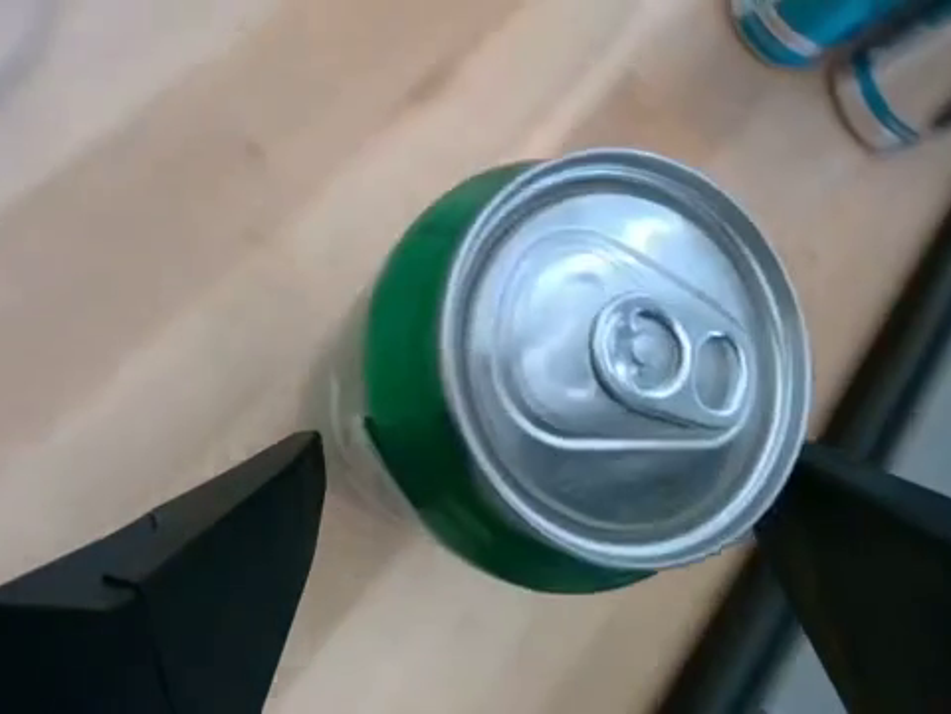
(1) Sweeping a ruler's edge bottom-to-top across the picture, which object does it meet first, the green soda can at (577, 377) or the dark frame bar at (944, 238)?
Solution: the green soda can
(2) In the camera's view, should the gripper head left or right to get from the dark frame bar at (944, 238) to the green soda can at (577, 377)?
Solution: left
(3) Suppose someone pokes the dark frame bar at (944, 238) so it slides right in the picture; does it go away from the centre or toward the centre of the frame?
Solution: away from the centre
(4) If a horizontal line swept down the image from its top edge, which would it touch first, the green soda can at (577, 377) or the dark frame bar at (944, 238)?
Solution: the dark frame bar
(5) If the camera fired its flash, would the dark frame bar at (944, 238) catch more of that light than the green soda can at (577, 377)?
Solution: no
